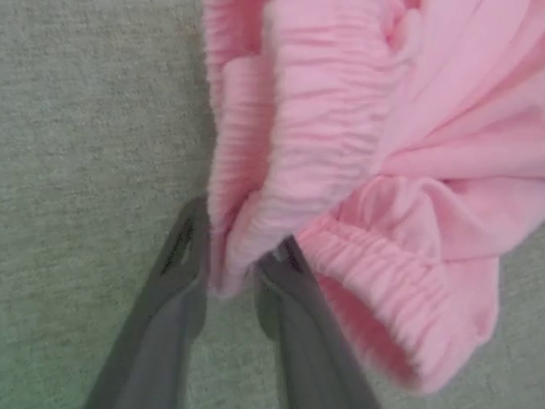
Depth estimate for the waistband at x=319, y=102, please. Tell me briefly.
Around 73 mm.
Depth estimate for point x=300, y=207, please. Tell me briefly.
Around 74 mm.
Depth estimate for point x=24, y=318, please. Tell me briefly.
Around 90 mm.
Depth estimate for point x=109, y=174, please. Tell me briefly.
Around 101 mm.
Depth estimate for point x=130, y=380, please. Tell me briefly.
Around 58 mm.
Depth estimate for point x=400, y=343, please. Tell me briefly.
Around 90 mm.
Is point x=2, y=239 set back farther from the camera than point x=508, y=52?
no
